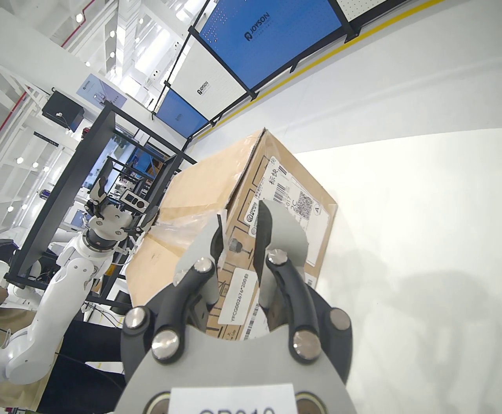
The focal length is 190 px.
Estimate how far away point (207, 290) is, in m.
0.08
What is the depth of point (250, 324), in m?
0.20
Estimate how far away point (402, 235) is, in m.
0.20
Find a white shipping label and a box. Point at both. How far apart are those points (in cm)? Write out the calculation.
White shipping label: pixel (239, 295), depth ≈ 18.8 cm
Box: pixel (257, 168), depth ≈ 19.1 cm
Difference across the image ≈ 12.6 cm
Depth difference = 19.1 - 18.8 = 0.3 cm
Straight-line distance = √(difference across the image² + depth difference²) = √(12.6² + 0.3²) = 12.6 cm
